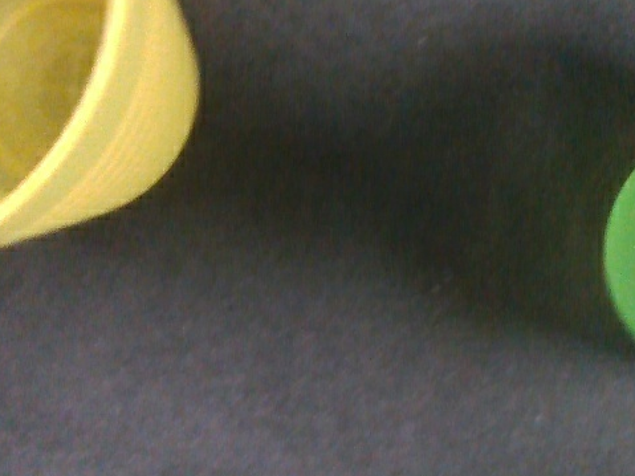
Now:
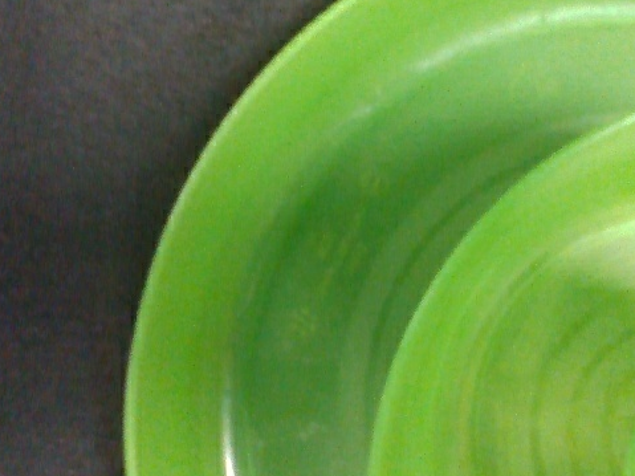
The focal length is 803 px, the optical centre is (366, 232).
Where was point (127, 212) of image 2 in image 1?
out of view
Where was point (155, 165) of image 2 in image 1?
out of view
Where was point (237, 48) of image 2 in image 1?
out of view
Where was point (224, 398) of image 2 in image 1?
out of view
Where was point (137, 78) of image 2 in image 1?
out of view
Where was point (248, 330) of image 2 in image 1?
out of view
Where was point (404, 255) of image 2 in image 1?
out of view
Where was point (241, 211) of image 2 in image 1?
out of view
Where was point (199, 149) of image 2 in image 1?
out of view
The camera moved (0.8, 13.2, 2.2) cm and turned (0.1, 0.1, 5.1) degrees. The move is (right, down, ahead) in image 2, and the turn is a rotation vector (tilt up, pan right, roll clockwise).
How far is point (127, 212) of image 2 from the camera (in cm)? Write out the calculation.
Match in image 1: out of view, so can't triangulate
Estimated depth ≈ 16.4 cm
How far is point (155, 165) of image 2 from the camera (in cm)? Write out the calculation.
Match in image 1: out of view, so can't triangulate
Estimated depth ≈ 16.4 cm
